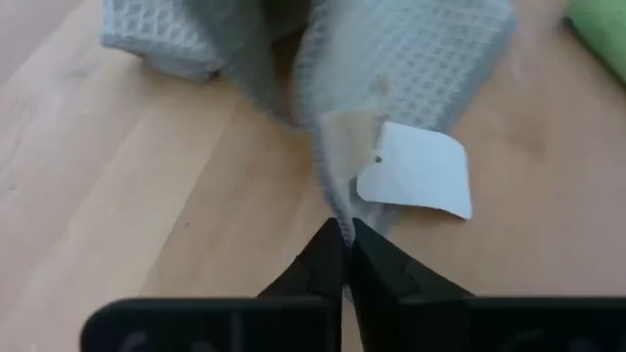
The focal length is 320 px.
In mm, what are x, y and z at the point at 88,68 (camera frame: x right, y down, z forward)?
(-131, -63, 181)

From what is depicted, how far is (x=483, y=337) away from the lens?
1.43 inches

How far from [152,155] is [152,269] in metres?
0.05

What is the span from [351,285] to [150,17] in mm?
156

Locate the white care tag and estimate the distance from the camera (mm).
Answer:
(416, 176), 128 mm

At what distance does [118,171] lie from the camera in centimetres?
14.7

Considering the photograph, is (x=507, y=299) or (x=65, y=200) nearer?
(x=507, y=299)

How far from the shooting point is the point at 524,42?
16.1cm

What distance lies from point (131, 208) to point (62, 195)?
3.7cm

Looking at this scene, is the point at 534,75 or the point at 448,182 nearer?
the point at 448,182

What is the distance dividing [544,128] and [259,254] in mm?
134

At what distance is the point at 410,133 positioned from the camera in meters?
0.14

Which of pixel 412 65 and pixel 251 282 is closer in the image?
pixel 251 282

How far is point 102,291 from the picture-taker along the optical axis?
0.12 meters

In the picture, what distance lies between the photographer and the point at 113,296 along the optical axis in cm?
12.1

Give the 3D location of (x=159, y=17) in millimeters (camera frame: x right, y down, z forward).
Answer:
(-76, -79, 153)

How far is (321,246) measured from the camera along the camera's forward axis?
0.08 meters

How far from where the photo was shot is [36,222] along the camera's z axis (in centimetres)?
13.9
